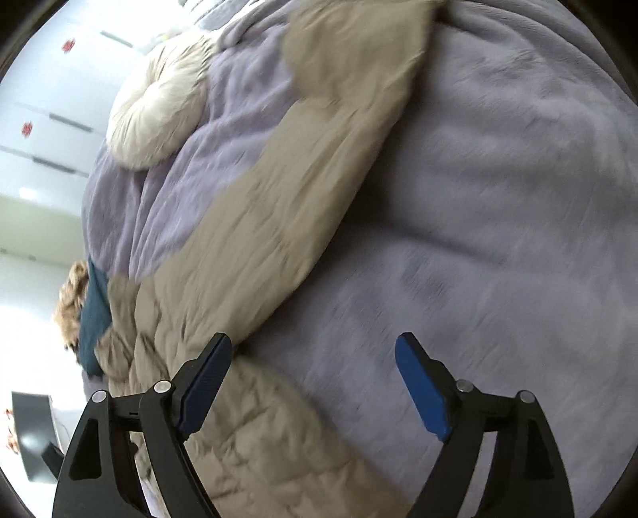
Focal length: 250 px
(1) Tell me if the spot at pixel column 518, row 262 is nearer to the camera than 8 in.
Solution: Yes.
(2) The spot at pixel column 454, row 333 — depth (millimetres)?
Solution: 122
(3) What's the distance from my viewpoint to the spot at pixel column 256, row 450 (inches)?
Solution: 6.2
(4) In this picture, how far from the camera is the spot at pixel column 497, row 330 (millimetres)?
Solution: 106
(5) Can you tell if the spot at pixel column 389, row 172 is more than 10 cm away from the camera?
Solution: Yes.
